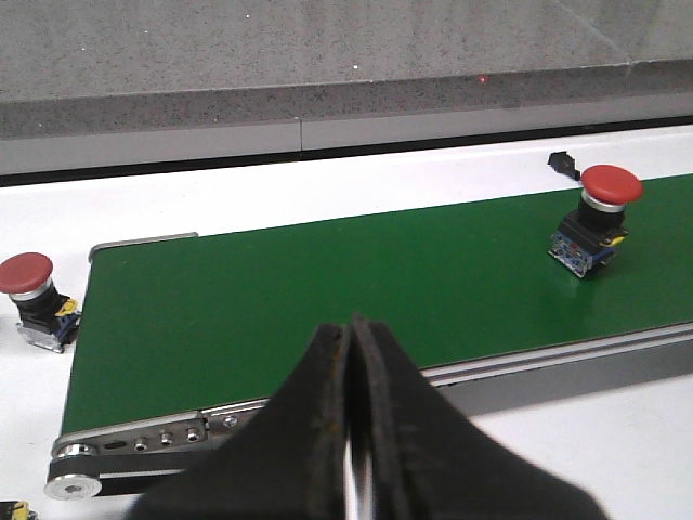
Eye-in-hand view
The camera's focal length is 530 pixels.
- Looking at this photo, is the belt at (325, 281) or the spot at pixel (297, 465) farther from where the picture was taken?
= belt at (325, 281)
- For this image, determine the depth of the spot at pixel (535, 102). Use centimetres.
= 60.6
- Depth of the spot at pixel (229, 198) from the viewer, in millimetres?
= 554
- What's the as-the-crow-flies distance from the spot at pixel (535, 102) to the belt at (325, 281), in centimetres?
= 36.9
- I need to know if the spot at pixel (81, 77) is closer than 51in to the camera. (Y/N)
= Y
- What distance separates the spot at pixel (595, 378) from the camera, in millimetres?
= 398
